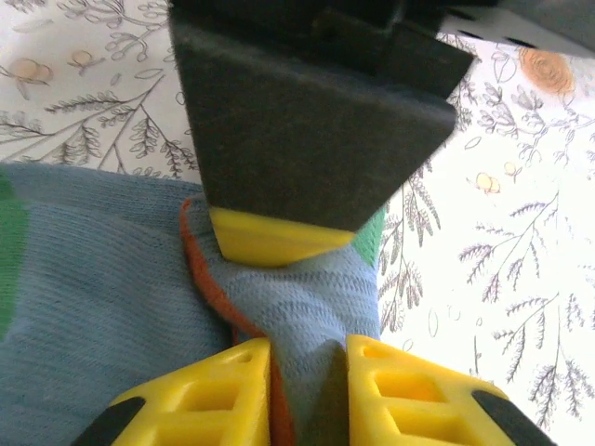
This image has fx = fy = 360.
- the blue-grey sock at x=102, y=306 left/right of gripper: left
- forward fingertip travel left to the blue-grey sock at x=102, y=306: 1.9 centimeters
